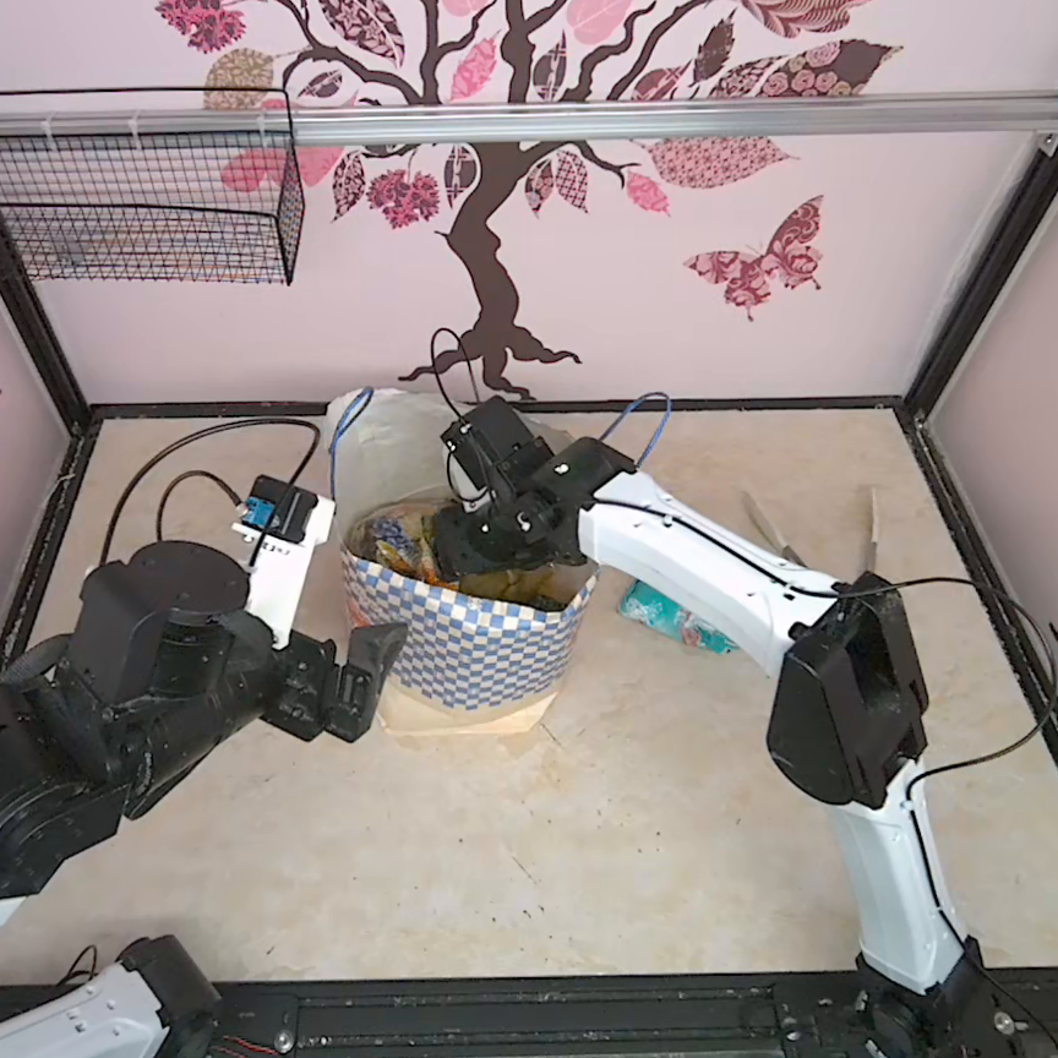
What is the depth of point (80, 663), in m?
0.408
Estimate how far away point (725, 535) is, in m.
0.601
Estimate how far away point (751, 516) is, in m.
1.108
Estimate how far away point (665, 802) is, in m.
0.892
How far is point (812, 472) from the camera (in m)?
1.164
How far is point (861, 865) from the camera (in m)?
0.617
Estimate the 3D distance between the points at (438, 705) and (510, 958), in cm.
23.3
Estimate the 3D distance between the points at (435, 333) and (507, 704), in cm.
36.7
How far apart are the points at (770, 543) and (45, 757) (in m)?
0.889
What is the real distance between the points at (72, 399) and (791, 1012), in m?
1.104
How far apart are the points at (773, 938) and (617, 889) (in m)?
0.144
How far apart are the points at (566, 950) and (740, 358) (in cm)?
78.4
